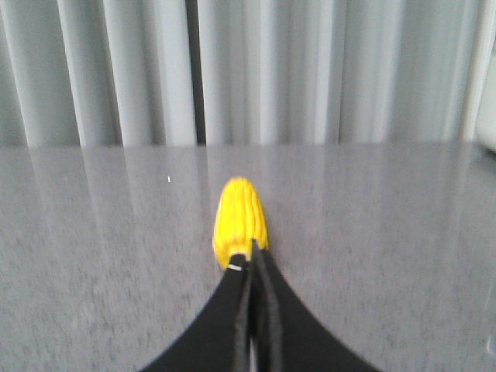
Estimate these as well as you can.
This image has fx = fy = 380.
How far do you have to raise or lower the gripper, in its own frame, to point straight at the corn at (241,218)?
8.9 centimetres down
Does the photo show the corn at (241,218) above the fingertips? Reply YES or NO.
YES
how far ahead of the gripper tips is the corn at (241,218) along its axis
21.9 centimetres
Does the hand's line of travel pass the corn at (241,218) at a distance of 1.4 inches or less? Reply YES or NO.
NO
